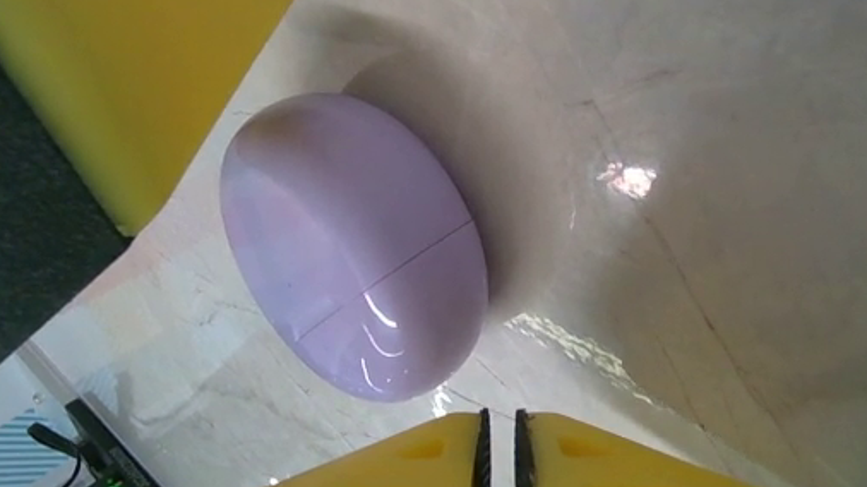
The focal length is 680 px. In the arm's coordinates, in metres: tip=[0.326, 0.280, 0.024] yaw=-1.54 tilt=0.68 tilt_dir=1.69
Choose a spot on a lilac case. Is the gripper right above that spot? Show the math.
Lilac case: pixel (353, 268)
Spot straight below the gripper: (560, 386)
Offset right in the image ≈ -0.019 m
Offset up in the image ≈ 0.026 m
Image right, in the arm's axes = (cos(yaw), sin(yaw)) = (cos(-1.54), sin(-1.54)) = (0.031, -1.000)
Image up, in the arm's axes = (-sin(yaw), cos(yaw)) = (1.000, 0.031)
Move = offset right · image right + offset up · image up = -0.019 · (0.031, -1.000) + 0.026 · (1.000, 0.031) = (0.025, 0.020) m
Target = tip + move = (0.326, 0.280) + (0.025, 0.020) = (0.351, 0.300) m
Distance to move = √(0.025² + 0.020²) = 0.032 m
Lined up (within 0.02 m)? 0.032 ≥ 0.02, so no
